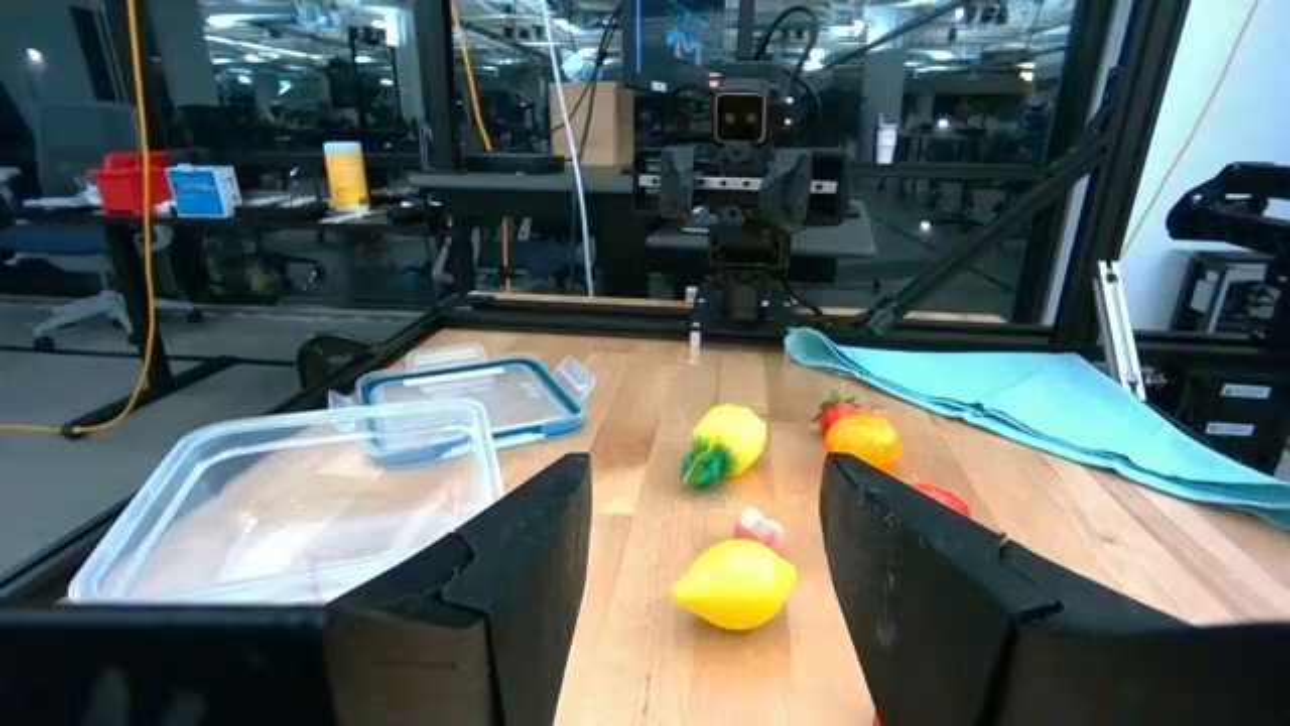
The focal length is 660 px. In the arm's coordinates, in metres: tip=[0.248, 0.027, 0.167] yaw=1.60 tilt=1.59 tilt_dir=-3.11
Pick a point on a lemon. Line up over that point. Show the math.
Lemon: at (736, 585)
Where the gripper would land: below the image
Offset right in the image ≈ 0.033 m
Offset up in the image ≈ 0.166 m
Image right, in the arm's axes = (cos(yaw), sin(yaw)) = (cos(1.60), sin(1.60)) = (-0.029, 1.000)
Image up, in the arm's axes = (-sin(yaw), cos(yaw)) = (-1.000, -0.029)
Move = offset right · image right + offset up · image up = 0.033 · (-0.029, 1.000) + 0.166 · (-1.000, -0.029) = (-0.167, 0.028) m
Target = tip + move = (0.248, 0.027) + (-0.167, 0.028) = (0.081, 0.055) m
Length of the move = √((-0.167)² + 0.028²) = 0.169 m
Lined up before the move (within 0.02 m)? 0.169 ≥ 0.02, so no
